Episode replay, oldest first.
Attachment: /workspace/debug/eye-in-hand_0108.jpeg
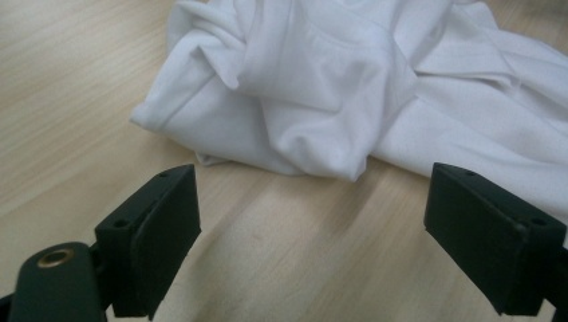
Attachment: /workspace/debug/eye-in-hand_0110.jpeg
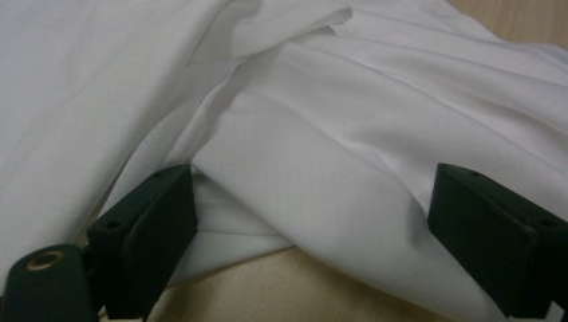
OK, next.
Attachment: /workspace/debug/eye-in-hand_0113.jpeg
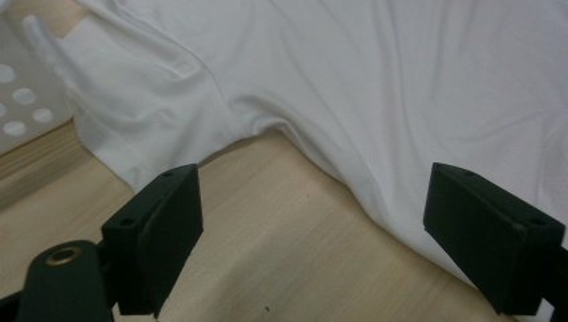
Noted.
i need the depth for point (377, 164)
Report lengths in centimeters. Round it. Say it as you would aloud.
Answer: eighteen centimetres
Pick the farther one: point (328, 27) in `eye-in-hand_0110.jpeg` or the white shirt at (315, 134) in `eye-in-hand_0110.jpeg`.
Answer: point (328, 27) in `eye-in-hand_0110.jpeg`
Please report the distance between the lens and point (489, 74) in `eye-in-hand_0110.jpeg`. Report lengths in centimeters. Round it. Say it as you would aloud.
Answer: eleven centimetres
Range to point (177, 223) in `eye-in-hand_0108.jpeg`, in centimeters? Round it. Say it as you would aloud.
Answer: eight centimetres
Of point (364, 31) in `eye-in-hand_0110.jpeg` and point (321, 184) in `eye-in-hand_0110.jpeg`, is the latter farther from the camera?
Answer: no
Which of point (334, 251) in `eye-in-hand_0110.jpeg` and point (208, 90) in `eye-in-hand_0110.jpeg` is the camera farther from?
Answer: point (208, 90) in `eye-in-hand_0110.jpeg`
